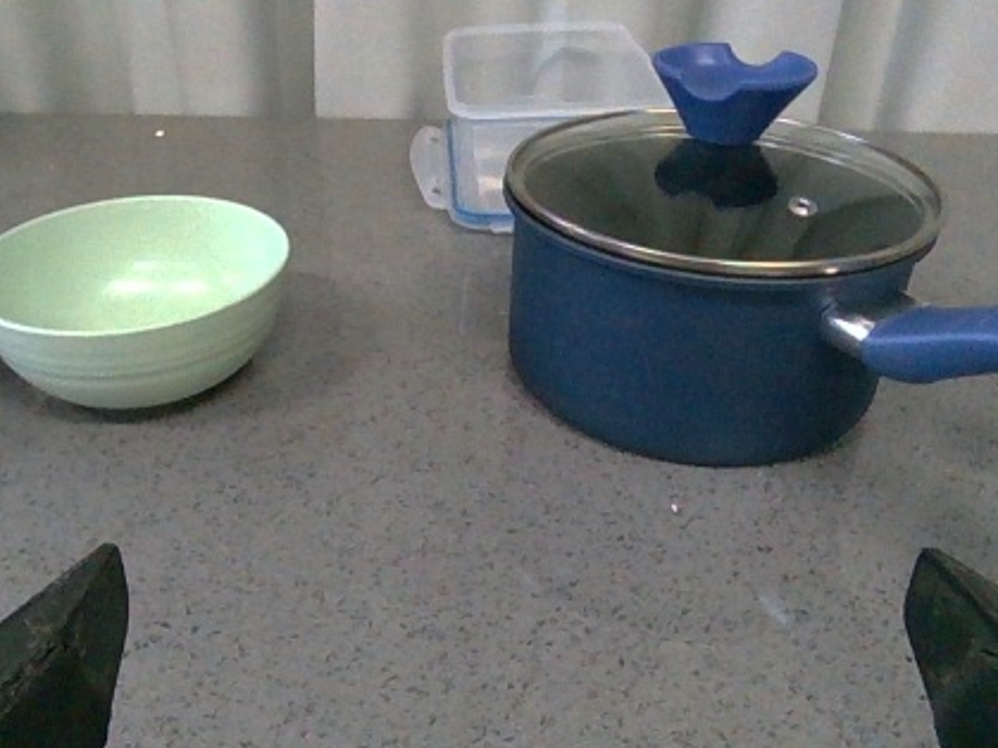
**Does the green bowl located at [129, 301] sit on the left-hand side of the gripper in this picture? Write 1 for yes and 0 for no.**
1

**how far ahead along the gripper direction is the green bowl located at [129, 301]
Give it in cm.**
Approximately 32.5 cm

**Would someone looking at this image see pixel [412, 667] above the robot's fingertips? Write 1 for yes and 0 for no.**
0

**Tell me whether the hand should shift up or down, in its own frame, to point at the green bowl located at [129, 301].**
Down

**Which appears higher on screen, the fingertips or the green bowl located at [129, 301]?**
The green bowl located at [129, 301]

